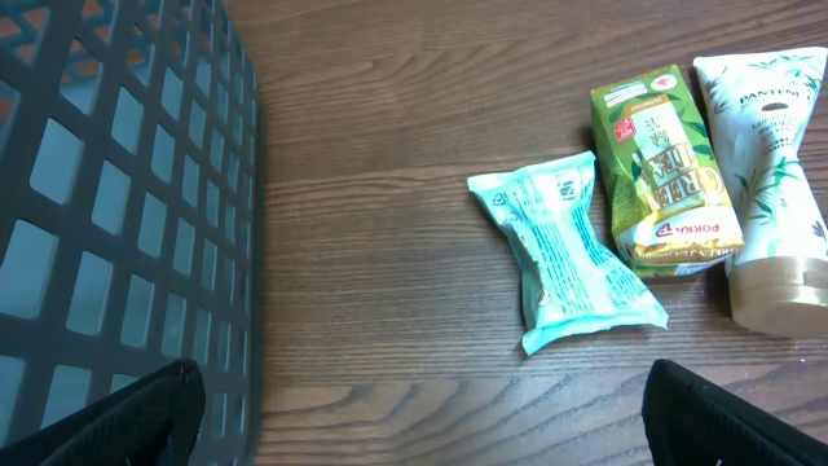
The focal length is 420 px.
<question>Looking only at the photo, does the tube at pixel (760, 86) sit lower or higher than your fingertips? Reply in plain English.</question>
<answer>In the photo, the tube at pixel (760, 86) appears higher than the fingertips.</answer>
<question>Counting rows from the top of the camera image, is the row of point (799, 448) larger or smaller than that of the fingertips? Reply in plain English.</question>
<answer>The row number is larger for point (799, 448).</answer>
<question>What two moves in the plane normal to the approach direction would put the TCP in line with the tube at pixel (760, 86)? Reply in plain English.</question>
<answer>The move is 22.6 cm right and 4.0 cm up.</answer>
